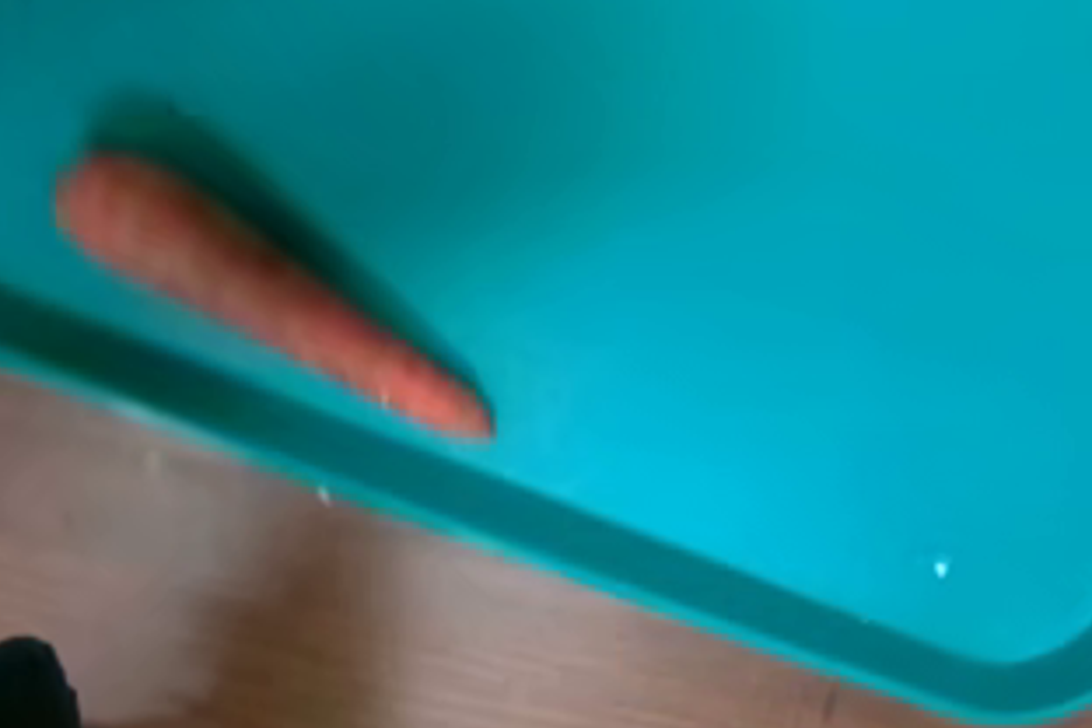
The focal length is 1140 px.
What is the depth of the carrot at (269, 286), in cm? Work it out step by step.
Physical size ≈ 11.7 cm
Edge pixels: (65, 183), (471, 389)
Apparent size = √((471 - 65)² + (389 - 183)²) = 455 px
Distance = focal length · physical size / apparent size = 1140 · 11.7 / 455 = 29.3 cm
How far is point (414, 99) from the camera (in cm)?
29.0
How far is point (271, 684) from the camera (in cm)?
36.1
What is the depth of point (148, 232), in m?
0.269
